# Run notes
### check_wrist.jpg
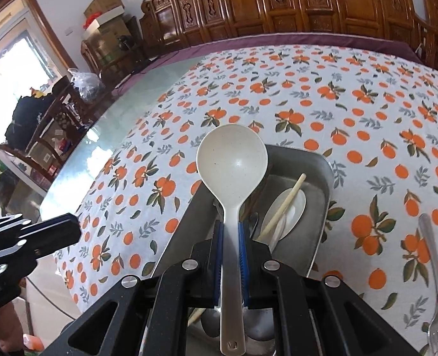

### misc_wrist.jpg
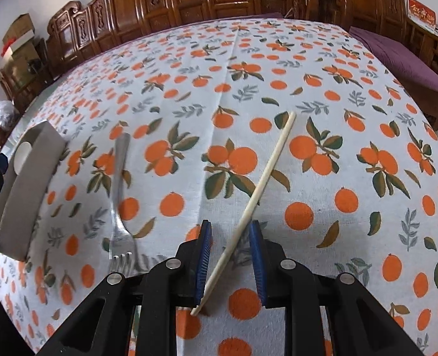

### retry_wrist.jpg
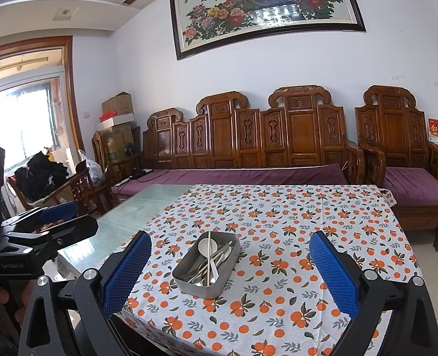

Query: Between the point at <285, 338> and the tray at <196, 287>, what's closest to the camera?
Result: The point at <285, 338>.
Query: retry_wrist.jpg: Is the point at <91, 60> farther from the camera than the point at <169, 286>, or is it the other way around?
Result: The point at <91, 60>.
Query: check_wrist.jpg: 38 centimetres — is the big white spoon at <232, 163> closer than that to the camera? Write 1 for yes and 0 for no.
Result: 1
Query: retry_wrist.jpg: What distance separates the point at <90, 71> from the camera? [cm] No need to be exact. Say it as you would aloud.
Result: One hundred eighty-nine centimetres.
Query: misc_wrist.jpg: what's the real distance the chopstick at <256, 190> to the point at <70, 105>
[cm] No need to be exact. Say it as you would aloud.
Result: Forty-six centimetres.
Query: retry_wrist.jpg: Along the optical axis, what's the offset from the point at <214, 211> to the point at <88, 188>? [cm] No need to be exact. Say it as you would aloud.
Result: Sixty-three centimetres.
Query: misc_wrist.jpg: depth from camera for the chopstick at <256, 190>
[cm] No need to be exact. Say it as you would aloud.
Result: Fourteen centimetres.
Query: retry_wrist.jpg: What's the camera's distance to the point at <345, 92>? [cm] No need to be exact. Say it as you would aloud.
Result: One hundred twenty-two centimetres.
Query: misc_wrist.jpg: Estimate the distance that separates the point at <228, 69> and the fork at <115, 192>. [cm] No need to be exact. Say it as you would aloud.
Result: Twenty-two centimetres.
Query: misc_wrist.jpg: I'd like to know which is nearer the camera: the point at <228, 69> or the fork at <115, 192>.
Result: The fork at <115, 192>.
